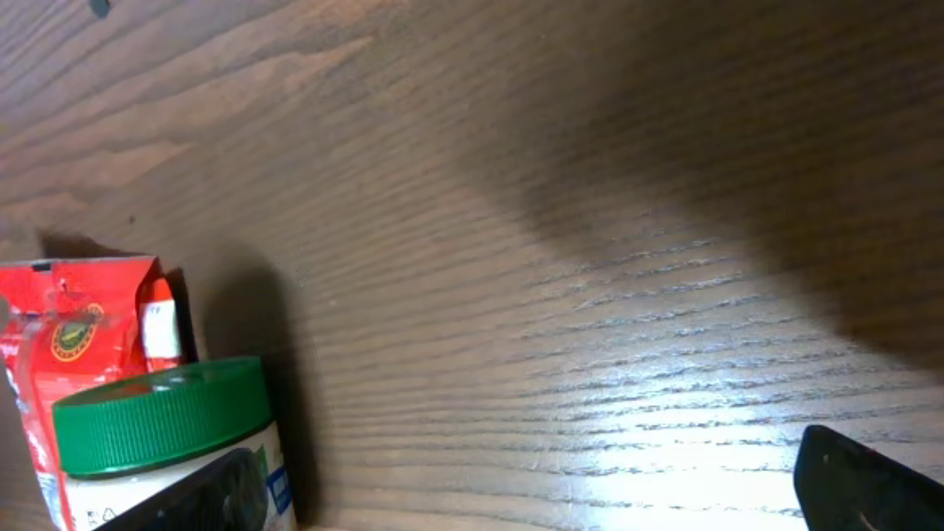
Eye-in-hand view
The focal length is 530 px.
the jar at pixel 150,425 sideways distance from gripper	Left 0.117 m.
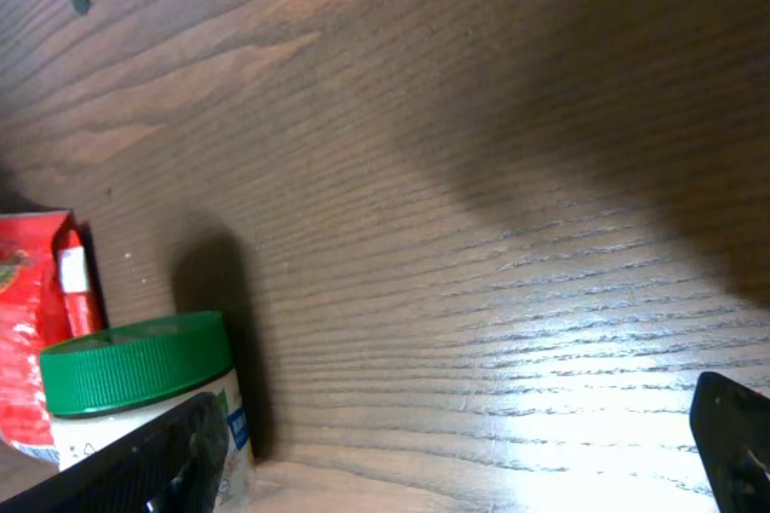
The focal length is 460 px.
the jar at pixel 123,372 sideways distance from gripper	Left 0.118 m.
